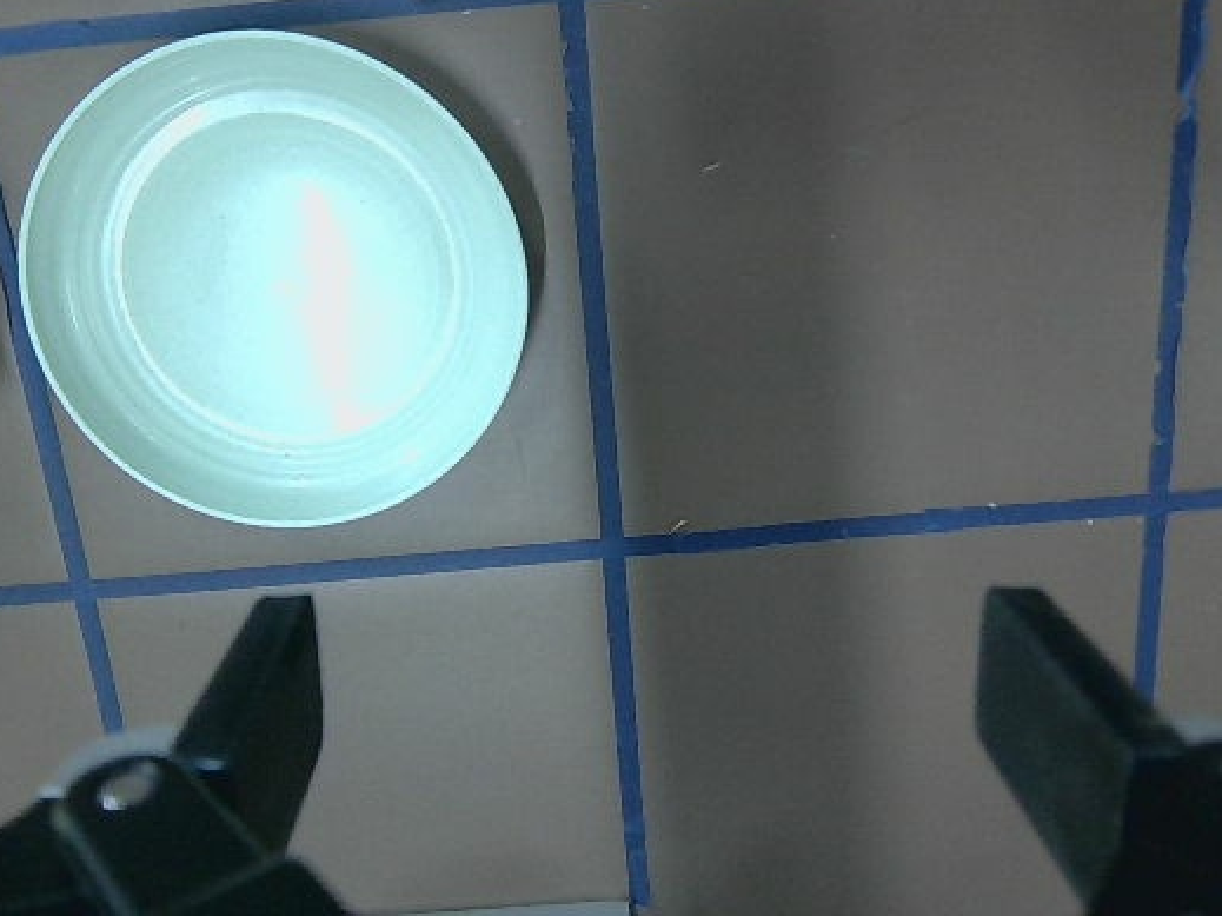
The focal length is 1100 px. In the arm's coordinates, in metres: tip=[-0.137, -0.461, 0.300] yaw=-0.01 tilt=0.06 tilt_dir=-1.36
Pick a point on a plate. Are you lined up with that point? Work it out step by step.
Plate: at (274, 269)
Going straight down, the gripper lands at: (603, 251)
Gap right in the image ≈ -0.133 m
Gap up in the image ≈ -0.003 m
Image right, in the arm's axes = (cos(yaw), sin(yaw)) = (cos(-0.01), sin(-0.01)) = (1.000, -0.010)
Image up, in the arm's axes = (-sin(yaw), cos(yaw)) = (0.010, 1.000)
Move = gap right × image right + gap up × image up = -0.133 × (1.000, -0.010) + (-0.003) × (0.010, 1.000) = (-0.133, -0.002) m
Goal = tip + move = (-0.137, -0.461) + (-0.133, -0.002) = (-0.270, -0.463) m
Distance to move = √((-0.133)² + (-0.002)²) = 0.133 m
Lined up (within 0.02 m)? 0.133 ≥ 0.02, so no
